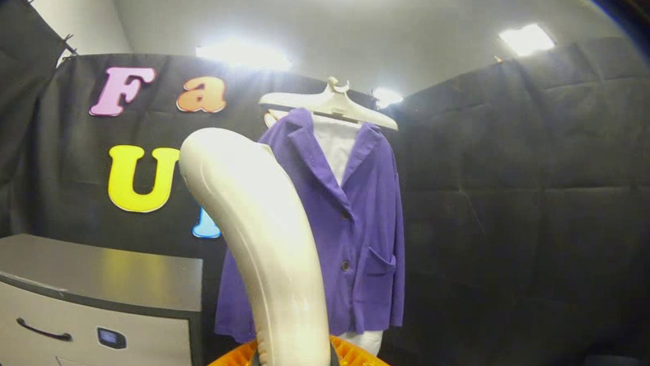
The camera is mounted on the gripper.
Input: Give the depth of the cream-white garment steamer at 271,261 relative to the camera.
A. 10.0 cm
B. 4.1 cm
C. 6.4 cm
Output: A
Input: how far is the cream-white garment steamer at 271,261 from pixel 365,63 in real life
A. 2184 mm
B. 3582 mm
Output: B
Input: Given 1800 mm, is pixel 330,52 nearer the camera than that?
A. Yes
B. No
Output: B
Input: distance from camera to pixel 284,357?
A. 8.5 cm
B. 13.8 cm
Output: A
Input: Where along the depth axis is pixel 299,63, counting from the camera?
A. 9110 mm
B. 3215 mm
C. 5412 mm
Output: B
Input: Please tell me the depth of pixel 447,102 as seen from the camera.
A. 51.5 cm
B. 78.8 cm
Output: B
